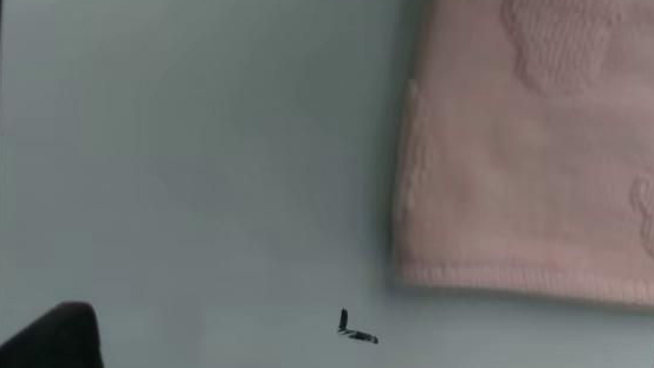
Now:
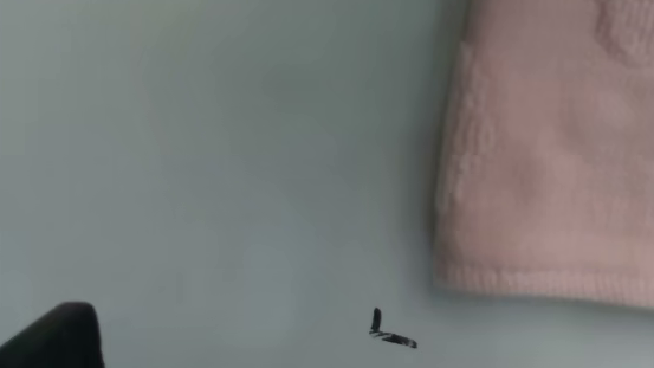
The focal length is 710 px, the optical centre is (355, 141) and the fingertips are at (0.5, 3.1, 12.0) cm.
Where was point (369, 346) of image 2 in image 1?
[337, 343]
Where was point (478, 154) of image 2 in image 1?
[424, 169]
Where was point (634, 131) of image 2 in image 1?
[549, 150]
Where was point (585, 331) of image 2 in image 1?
[516, 319]
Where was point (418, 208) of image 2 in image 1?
[377, 219]
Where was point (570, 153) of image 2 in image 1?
[499, 168]
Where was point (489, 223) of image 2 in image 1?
[434, 226]
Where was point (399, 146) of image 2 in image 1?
[361, 167]
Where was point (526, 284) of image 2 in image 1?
[466, 277]
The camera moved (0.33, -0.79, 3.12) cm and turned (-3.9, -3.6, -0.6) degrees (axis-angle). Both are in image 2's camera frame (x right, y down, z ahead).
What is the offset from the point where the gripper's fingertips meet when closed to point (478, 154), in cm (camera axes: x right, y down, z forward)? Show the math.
Match in image 1: (424, 169)
Lens distortion: small
With the camera's turn undone = (424, 169) rotated by (3.9, 3.6, 0.6) degrees = (469, 122)
Disparity in y = 122 - 154 = -32 px
Pixels from centre = 122 - 141 = -19 px
Depth = (focal length · move down - pixels from centre · move ahead) / disparity = (710 · (-0.79) - (-19) · 3.12) / (-32) = (-560.9 - (-59.28)) / (-32) = -501.62 / (-32) = 15.7 cm
Right of the camera = (x - centre x) · depth / focal length = (478 - 355) · 15.7 / 710 = 2.7 cm
Down from the camera = (y - centre y) · depth / focal length = (154 - 141) · 15.7 / 710 = 0.3 cm
Offset = (right, down, depth) - fingertips = (2.7, 0.3, 15.7) - (0.5, 3.1, 12.0) = (2.2, -2.8, 3.7) cm
Between the fingers? no
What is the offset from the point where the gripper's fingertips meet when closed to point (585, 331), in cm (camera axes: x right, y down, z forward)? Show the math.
Match in image 1: (516, 319)
Lens distortion: small
With the camera's turn undone = (516, 319) rotated by (3.9, 3.6, 0.6) degrees = (559, 273)
Disparity in y = 273 - 331 = -58 px
Pixels from centre = 273 - 141 = 132 px
Depth = (focal length · move down - pixels from centre · move ahead) / disparity = (710 · (-0.79) - 132 · 3.12) / (-58) = (-560.9 - 411.84) / (-58) = -972.74 / (-58) = 16.8 cm
Right of the camera = (x - centre x) · depth / focal length = (585 - 355) · 16.8 / 710 = 5.4 cm
Down from the camera = (y - centre y) · depth / focal length = (331 - 141) · 16.8 / 710 = 4.5 cm
Offset = (right, down, depth) - fingertips = (5.4, 4.5, 16.8) - (0.5, 3.1, 12.0) = (4.9, 1.4, 4.8) cm
Between the fingers? no
